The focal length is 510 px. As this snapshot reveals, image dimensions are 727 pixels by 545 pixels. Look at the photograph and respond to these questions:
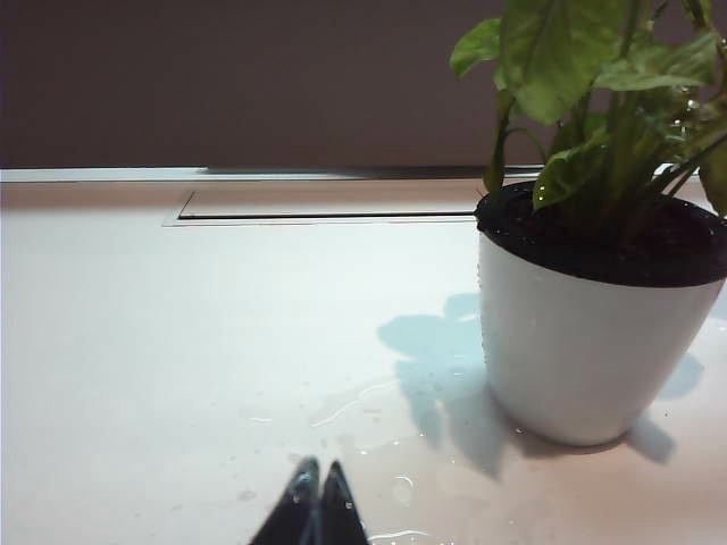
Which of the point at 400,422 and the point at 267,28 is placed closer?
the point at 400,422

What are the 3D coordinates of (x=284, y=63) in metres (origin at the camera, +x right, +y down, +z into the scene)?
(-0.109, -0.260, 0.638)

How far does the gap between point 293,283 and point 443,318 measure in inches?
5.55

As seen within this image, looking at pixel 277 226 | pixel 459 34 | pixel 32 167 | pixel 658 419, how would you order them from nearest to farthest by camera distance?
pixel 658 419 < pixel 277 226 < pixel 459 34 < pixel 32 167

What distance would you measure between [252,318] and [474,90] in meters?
0.437

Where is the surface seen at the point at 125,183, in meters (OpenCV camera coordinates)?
(-0.331, -0.121, 0.692)

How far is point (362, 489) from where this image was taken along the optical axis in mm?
277

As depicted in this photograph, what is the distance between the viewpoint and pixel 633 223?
0.878 ft

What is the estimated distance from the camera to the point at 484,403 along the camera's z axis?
337 millimetres

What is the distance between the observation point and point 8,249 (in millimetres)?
517

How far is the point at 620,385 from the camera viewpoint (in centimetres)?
26.9

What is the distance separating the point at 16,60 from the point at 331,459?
63.0cm

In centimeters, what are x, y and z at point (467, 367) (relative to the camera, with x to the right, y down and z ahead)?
(6.7, 6.7, 36.9)

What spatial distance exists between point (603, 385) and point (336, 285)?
0.256 m

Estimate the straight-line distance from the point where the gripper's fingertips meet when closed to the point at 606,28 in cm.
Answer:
16.0

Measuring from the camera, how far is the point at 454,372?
36.3 cm

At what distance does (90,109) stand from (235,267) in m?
0.340

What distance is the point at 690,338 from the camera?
26.2 cm

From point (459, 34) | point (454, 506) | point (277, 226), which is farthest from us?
point (459, 34)

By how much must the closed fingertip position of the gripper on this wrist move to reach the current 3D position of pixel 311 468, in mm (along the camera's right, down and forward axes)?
(-25, 71, 194)

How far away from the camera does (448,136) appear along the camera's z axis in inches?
27.59

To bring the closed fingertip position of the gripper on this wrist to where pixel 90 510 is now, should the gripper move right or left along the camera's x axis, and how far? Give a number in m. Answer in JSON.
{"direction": "left", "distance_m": 0.135}

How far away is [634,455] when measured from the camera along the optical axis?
0.301m

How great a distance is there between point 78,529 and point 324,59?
555 millimetres

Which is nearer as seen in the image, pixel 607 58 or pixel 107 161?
pixel 607 58

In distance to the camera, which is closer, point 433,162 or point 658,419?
point 658,419

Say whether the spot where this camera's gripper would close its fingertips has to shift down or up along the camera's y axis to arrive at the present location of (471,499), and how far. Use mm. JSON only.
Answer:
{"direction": "down", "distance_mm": 81}
